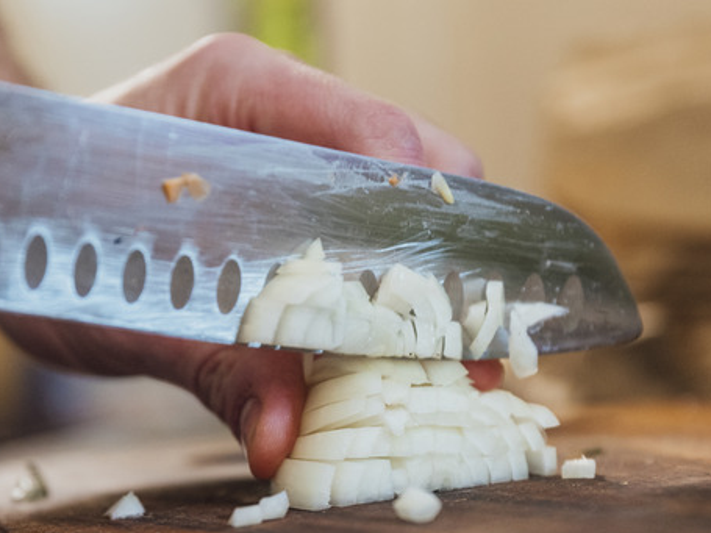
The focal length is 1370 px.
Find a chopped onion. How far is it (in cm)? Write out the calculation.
Location: (408, 433)
Opposite edges: (296, 443), (555, 424)
Apparent size = √((555 - 296)² + (443 - 424)²) = 260 px
Actual size ≈ 6.7 cm
Distance from the camera = focal length · actual size / apparent size = 1370 · 6.7 / 260 = 35.3 cm
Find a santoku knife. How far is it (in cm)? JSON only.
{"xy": [216, 249], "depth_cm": 33.8}
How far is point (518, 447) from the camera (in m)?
0.370
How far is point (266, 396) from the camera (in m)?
0.362
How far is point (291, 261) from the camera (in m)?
0.345
